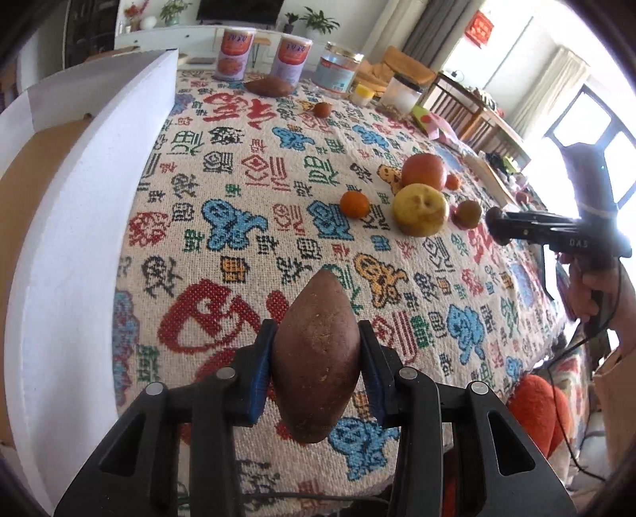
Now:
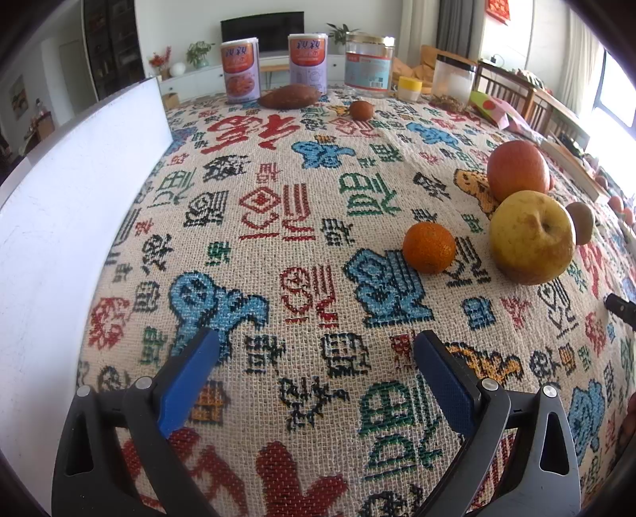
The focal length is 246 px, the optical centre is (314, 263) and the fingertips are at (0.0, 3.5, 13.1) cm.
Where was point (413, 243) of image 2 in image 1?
[345, 201]
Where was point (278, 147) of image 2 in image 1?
[263, 128]
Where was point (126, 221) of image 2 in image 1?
[149, 161]
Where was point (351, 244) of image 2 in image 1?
[311, 197]
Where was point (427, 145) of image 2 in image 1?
[364, 145]
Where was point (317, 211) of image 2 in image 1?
[291, 176]
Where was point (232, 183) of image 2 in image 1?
[234, 148]
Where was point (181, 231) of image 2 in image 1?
[202, 174]
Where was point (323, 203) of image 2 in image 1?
[294, 171]
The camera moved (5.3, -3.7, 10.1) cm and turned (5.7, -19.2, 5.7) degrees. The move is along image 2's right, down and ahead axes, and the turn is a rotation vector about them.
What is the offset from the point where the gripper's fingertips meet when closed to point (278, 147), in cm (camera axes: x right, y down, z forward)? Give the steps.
In image 1: (263, 128)
Lens distortion: too large to triangulate
Depth by eye ≈ 22.4 cm
Right of the camera ≈ -3.6 cm
Down from the camera ≈ -11.5 cm
From the fingertips = (right, down, depth) - fingertips = (-3.6, -11.5, 22.4) - (0.0, 3.5, 13.1) = (-3.6, -15.0, 9.3) cm
Is that point where the fingertips would close? no
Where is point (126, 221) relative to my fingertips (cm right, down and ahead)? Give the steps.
In image 1: (149, 161)
Lens distortion: noticeable, but triangulation still works here
Corrected for the turn = (149, 161) rotated by (-5.7, 19.2, -5.7) degrees = (246, 211)
Disparity in x = 246 - 126 = 120 px
Pixels from centre = 246 - 314 = -68 px
Depth = (focal length * move right - pixels from centre * move ahead) / disparity = (246 * 5.3 - (-68) * 10.1) / 120 = (1303.8 - (-686.8)) / 120 = 1990.6 / 120 = 16.6 cm
Right of the camera ≈ -16.4 cm
Down from the camera ≈ -3.6 cm
From the fingertips = (right, down, depth) - fingertips = (-16.4, -3.6, 16.6) - (0.0, 3.5, 13.1) = (-16.4, -7.1, 3.5) cm
Is that point where the fingertips would close? no
